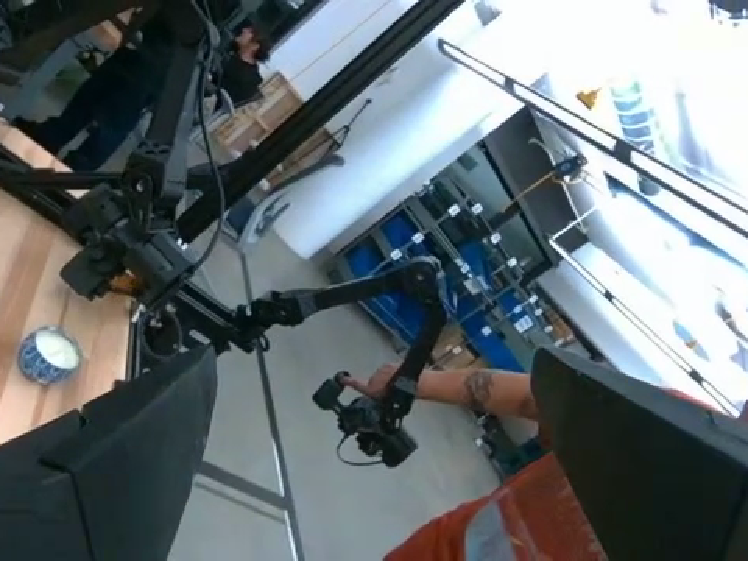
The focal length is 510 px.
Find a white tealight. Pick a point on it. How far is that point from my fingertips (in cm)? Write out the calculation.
Where the fingertips would meet: at (378, 373), depth ≈ 11.0 cm
White tealight: at (56, 349), depth ≈ 53.3 cm
Forward = object depth − fingertip depth = 53.3 − 11.0 = 42.3 cm
Right of the fingertips ≈ -30.2 cm
Down from the fingertips ≈ 5.0 cm
Distance = √(forward² + right² + down²) = √(42.3² + (-30.2)² + 5.0²) = 52.2 cm
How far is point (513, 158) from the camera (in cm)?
393.6
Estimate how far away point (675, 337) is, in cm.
410.0
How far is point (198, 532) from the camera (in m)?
1.66
